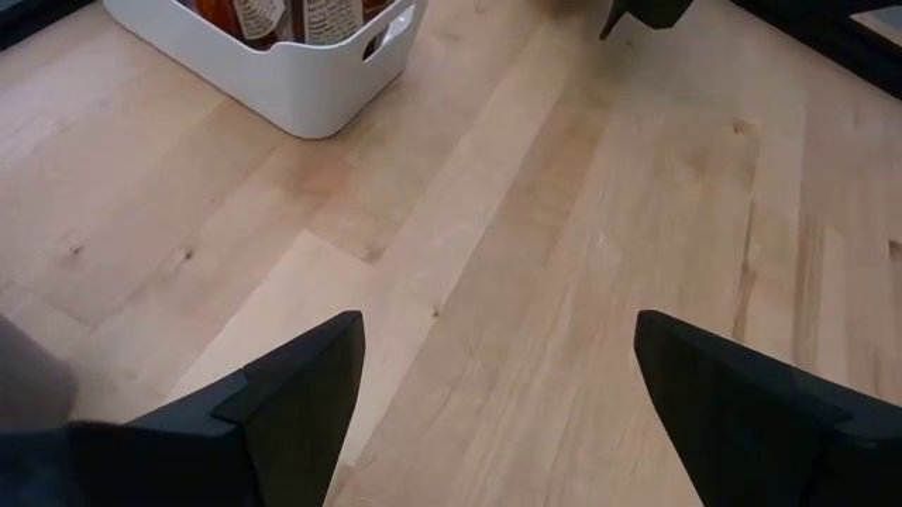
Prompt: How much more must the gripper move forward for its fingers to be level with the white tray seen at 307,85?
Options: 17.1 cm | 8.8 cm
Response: 17.1 cm

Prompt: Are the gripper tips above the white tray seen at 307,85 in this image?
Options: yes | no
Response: no

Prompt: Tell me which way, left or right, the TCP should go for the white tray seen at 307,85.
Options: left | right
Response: left

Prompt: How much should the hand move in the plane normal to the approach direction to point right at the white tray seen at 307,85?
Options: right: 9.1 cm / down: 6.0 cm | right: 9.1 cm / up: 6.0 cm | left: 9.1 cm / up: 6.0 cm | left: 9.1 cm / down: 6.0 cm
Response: left: 9.1 cm / up: 6.0 cm

